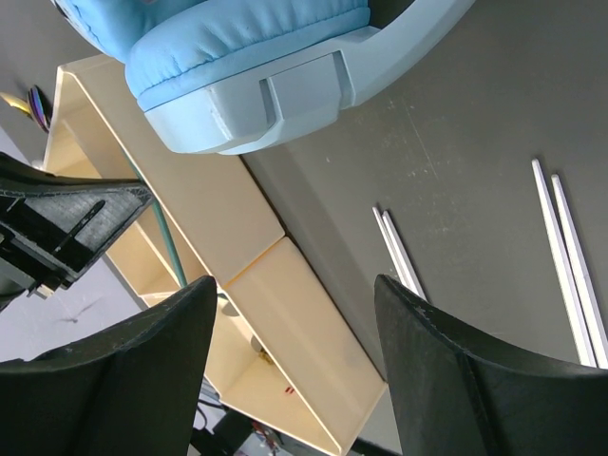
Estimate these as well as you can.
[INFO] pixel (522,353) distance from lens: 3in
[INFO] viewer distance to pixel (513,103): 6in
[INFO] pixel (59,184) vs pixel (439,253) nearer: pixel (439,253)
[INFO] sensor-to-pixel (448,399) distance: 3in
[INFO] depth of pixel (236,146): 6in
